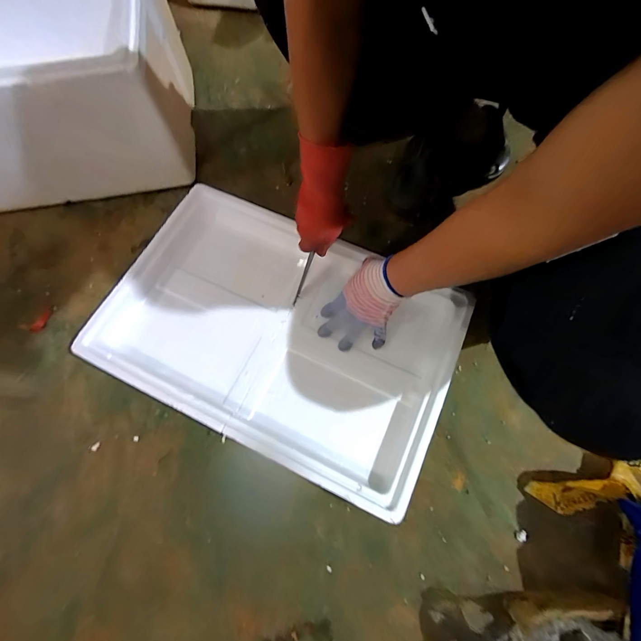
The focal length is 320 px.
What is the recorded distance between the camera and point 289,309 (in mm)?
540

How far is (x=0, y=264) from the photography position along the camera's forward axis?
1.958 ft

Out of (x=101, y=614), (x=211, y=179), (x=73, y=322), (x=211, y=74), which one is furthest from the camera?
(x=211, y=74)

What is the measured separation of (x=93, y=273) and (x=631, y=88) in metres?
0.718

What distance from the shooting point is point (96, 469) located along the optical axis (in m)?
0.475

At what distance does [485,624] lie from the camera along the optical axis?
1.344ft

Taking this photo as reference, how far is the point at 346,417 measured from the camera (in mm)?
487

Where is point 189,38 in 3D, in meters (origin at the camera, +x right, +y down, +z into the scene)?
(-0.319, -0.685, 0.767)

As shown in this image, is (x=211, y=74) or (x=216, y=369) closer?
(x=216, y=369)

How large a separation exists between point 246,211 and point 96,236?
296 mm

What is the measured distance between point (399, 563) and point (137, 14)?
0.887 m

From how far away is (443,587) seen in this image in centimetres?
42.4

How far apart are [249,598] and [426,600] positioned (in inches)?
9.25

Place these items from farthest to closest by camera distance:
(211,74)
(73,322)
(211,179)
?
(211,74) → (211,179) → (73,322)

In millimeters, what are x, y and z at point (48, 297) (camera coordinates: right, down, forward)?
(-495, -41, 573)

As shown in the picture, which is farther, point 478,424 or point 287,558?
point 478,424

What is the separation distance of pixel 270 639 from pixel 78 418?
0.422 m

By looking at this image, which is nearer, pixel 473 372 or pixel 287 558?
pixel 287 558

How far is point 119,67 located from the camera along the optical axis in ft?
1.428

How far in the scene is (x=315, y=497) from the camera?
461 millimetres

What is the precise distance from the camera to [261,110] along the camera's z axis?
2.383 feet

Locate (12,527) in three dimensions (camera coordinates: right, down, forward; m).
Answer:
(-0.431, 0.290, 0.442)

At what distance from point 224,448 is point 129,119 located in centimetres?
53.3
